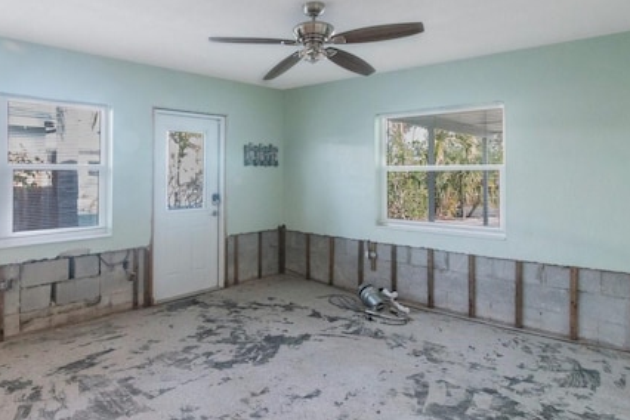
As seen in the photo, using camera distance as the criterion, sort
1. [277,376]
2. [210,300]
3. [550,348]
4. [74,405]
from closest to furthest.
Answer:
[74,405] → [277,376] → [550,348] → [210,300]

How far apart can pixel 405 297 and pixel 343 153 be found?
182 centimetres

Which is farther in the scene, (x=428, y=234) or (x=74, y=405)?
(x=428, y=234)

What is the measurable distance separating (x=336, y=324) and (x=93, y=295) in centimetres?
238

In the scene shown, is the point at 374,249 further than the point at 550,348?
Yes

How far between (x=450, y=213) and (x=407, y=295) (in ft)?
3.30

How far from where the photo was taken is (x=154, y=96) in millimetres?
4432

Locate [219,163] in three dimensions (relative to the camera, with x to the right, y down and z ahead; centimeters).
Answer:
(-120, -59, 525)

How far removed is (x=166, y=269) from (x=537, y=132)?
157 inches

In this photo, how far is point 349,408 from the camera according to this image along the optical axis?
2.84 m

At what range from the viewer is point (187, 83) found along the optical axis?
474 cm

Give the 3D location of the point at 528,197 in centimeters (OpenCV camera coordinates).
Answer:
(195, -14, 434)

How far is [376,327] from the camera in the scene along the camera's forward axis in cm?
430

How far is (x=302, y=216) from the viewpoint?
5905 millimetres

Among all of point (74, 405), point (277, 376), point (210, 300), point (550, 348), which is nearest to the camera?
point (74, 405)

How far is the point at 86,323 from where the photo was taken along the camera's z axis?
13.1 ft

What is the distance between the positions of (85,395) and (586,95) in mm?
4542

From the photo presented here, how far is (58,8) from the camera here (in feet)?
8.89

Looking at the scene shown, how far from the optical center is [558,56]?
4.06m

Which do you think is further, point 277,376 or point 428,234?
point 428,234

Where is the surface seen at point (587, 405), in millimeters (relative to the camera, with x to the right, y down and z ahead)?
(1665, 1197, 3091)

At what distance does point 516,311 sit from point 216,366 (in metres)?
2.84

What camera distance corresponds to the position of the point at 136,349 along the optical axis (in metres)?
3.47
